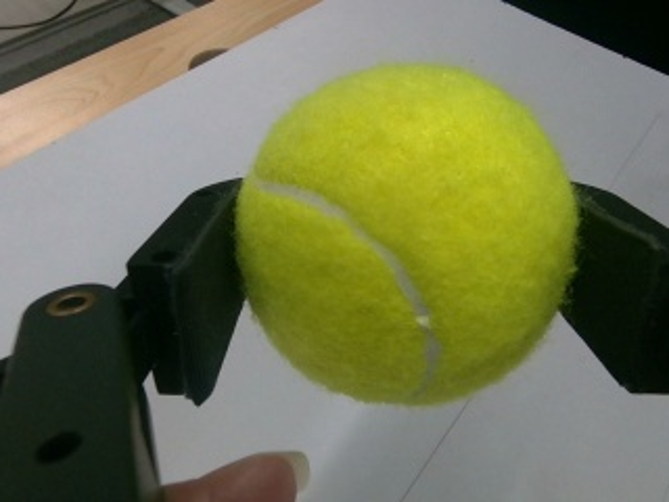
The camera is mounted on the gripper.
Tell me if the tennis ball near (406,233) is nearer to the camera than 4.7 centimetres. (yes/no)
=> no
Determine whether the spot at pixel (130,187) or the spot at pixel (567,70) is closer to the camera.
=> the spot at pixel (130,187)
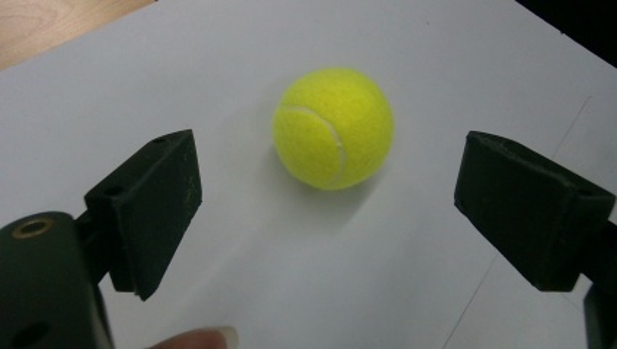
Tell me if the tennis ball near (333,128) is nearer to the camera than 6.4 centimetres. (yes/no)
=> no
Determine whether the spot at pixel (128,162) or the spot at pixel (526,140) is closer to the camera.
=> the spot at pixel (128,162)
